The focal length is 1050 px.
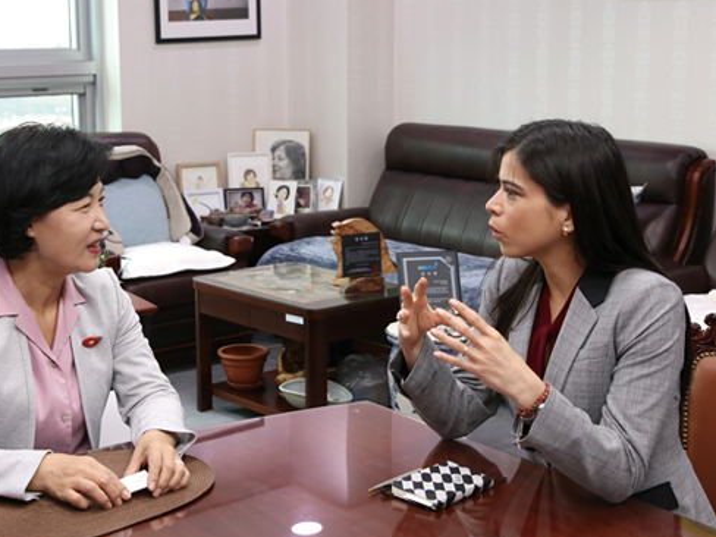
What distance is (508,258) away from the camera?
2069 millimetres

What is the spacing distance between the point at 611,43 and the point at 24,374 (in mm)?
3945

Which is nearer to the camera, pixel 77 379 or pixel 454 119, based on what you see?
pixel 77 379

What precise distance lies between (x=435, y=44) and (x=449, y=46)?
12 centimetres

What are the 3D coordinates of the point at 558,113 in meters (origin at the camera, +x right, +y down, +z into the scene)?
(1.01, -0.78, 5.35)

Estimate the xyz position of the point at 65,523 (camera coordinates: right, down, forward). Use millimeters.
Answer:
(-420, 366, 1485)

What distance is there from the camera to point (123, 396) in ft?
6.36

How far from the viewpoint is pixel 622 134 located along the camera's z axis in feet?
16.7

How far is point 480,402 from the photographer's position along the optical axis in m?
1.88

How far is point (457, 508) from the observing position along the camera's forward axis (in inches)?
62.4

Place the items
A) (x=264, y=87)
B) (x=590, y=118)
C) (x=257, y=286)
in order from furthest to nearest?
(x=264, y=87)
(x=590, y=118)
(x=257, y=286)

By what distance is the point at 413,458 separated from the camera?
177 cm

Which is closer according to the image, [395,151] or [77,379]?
[77,379]

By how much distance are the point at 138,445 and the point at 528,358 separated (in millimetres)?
734

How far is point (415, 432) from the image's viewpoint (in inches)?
75.0

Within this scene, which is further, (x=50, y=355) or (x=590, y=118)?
(x=590, y=118)

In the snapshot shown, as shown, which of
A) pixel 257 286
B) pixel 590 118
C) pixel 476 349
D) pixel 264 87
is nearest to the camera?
pixel 476 349

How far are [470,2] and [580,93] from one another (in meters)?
0.88

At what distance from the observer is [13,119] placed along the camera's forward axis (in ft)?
18.5

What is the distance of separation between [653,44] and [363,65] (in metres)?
1.72

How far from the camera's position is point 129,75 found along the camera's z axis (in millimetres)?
5712

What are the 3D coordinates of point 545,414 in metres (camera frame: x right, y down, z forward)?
(0.28, 0.22, 1.61)

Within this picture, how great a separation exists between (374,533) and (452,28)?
4.65 metres
